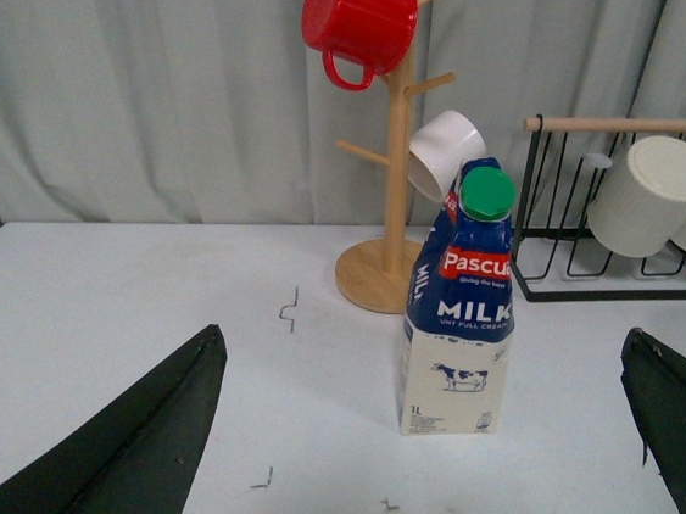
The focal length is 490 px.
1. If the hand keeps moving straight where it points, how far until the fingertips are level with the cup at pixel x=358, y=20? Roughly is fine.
31 cm
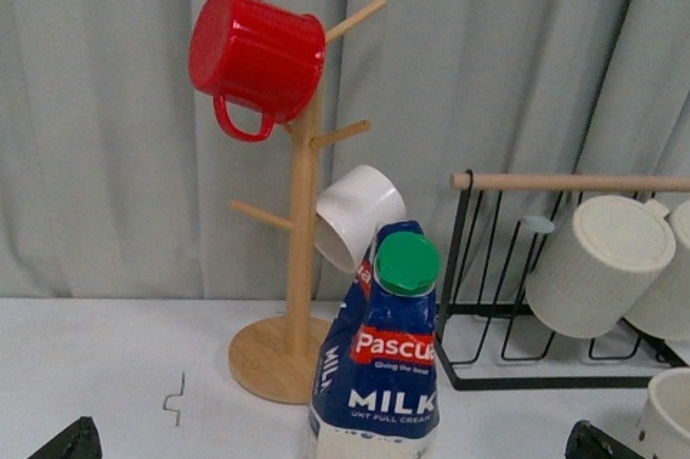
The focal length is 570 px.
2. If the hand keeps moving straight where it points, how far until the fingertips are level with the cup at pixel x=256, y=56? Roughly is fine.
31 cm
